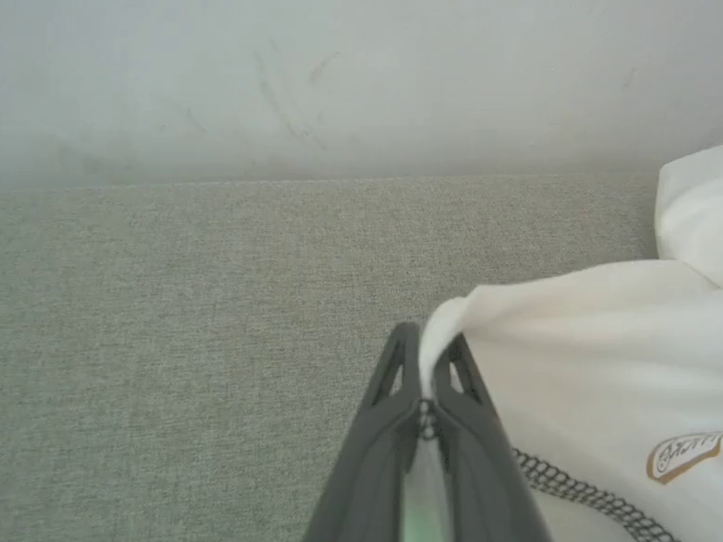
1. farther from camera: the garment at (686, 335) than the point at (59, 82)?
no
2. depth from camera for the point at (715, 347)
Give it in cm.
Roughly 16.4 cm from the viewpoint.
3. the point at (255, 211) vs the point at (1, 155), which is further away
The point at (1, 155) is the more distant one.
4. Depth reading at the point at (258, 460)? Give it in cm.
It's about 17.1 cm away.
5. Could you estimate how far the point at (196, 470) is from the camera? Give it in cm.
Around 17.1 cm.
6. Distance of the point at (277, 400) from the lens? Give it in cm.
Somewhere near 18.4 cm.
